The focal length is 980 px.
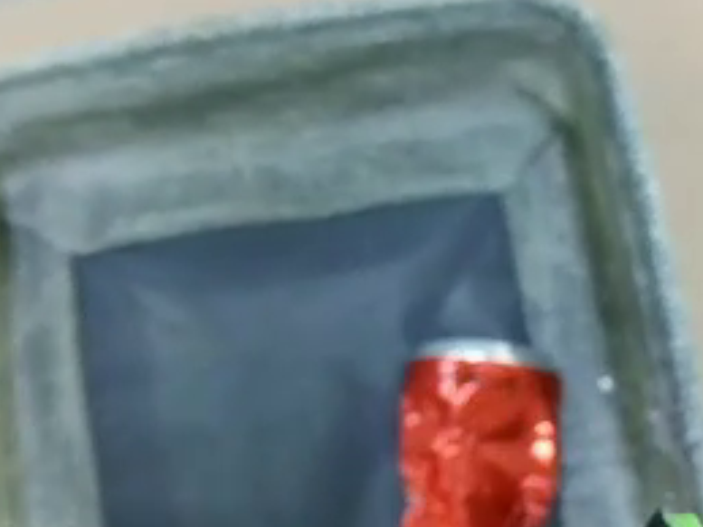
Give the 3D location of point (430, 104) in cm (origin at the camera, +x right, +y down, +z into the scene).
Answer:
(2.8, -5.7, 35.5)

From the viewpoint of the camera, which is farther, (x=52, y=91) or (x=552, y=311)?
(x=552, y=311)

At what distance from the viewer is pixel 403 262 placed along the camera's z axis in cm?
35.8

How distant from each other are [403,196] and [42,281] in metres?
0.137

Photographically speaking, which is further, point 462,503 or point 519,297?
point 519,297

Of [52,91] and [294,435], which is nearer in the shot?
[52,91]

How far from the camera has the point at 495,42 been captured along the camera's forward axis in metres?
0.317

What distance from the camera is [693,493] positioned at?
0.870 feet

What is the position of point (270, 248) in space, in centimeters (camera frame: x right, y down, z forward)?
(-3.0, -0.5, 36.1)

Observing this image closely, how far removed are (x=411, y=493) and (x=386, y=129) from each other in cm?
13.4

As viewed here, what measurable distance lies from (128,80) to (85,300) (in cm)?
9.0

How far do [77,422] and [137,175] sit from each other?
0.303 ft

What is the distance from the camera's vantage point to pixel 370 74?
333 millimetres

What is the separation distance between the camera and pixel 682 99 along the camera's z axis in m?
0.381

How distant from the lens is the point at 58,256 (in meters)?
0.358

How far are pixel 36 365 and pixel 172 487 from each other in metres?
0.067

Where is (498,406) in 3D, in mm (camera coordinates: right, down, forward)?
(45, 43, 299)

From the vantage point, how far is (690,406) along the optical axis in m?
0.259

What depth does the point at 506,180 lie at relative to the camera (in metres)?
0.361

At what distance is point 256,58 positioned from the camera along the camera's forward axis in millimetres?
312

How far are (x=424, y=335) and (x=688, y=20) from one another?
176mm
